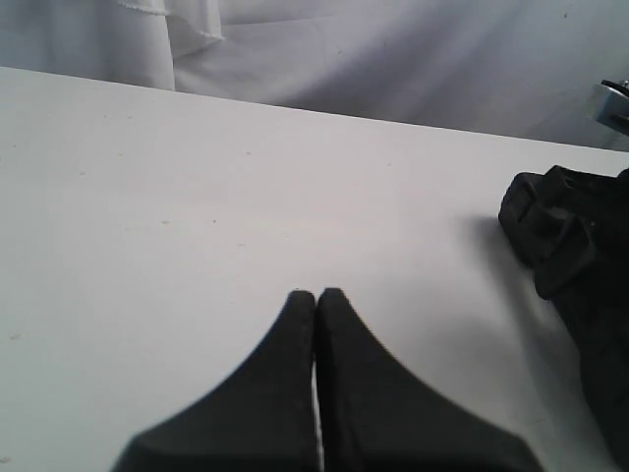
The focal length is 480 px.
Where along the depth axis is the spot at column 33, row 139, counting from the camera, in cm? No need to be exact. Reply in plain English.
The spot at column 33, row 139 has a depth from the camera of 51 centimeters.
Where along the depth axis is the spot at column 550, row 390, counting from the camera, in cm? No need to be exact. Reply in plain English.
The spot at column 550, row 390 has a depth from the camera of 33 centimeters.
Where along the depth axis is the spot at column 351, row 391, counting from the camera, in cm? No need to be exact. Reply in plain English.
The spot at column 351, row 391 has a depth from the camera of 7 centimeters.
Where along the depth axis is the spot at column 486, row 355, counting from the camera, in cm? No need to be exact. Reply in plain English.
The spot at column 486, row 355 has a depth from the camera of 34 centimeters.
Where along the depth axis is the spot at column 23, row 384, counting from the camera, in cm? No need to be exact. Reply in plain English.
The spot at column 23, row 384 has a depth from the camera of 28 centimeters.
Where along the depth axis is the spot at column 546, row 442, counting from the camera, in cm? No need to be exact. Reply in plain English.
The spot at column 546, row 442 has a depth from the camera of 29 centimeters.
